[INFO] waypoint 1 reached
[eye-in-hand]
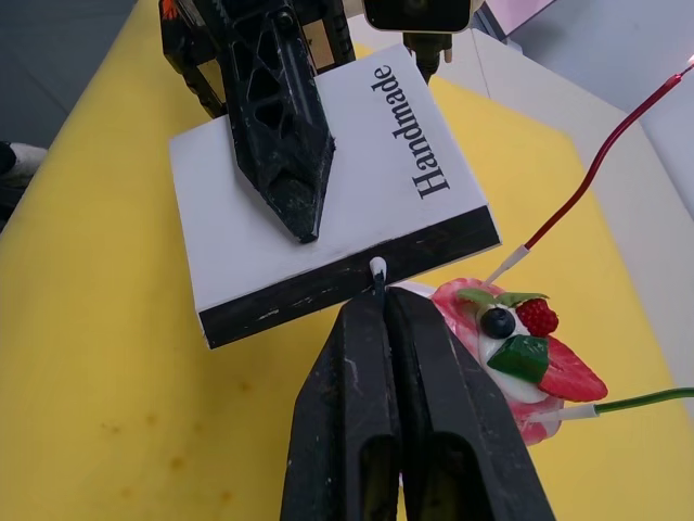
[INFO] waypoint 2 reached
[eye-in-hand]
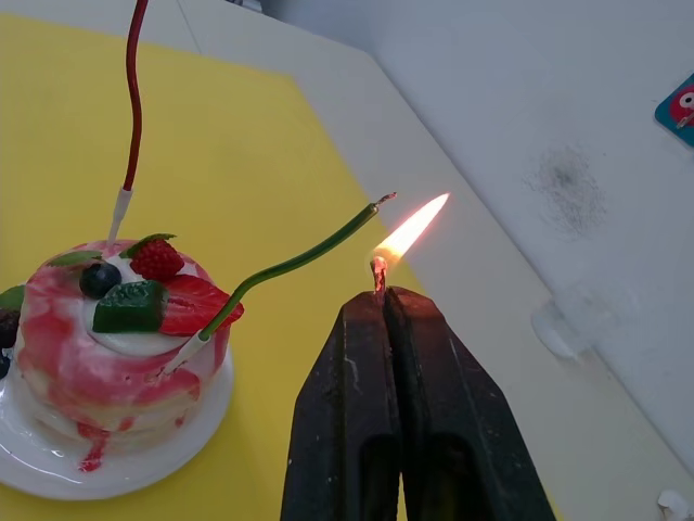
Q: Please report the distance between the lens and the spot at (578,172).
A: 56.5 cm
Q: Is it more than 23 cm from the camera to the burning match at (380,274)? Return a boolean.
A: False
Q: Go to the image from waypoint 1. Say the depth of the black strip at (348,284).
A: 11.1 cm
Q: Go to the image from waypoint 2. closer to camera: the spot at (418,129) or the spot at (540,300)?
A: The spot at (540,300)
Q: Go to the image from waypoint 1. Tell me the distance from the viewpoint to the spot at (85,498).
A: 16.2 cm
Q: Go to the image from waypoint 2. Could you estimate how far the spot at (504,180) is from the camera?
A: 64.3 cm
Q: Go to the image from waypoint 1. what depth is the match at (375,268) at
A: 10.8 cm
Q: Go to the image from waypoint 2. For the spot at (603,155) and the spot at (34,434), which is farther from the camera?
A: The spot at (603,155)
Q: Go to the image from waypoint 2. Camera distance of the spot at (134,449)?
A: 18.8 cm
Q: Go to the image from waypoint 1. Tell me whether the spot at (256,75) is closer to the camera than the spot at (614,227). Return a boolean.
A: True
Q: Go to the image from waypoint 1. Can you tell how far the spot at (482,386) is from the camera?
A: 6.9 cm
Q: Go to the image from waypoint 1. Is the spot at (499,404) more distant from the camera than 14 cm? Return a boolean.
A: False
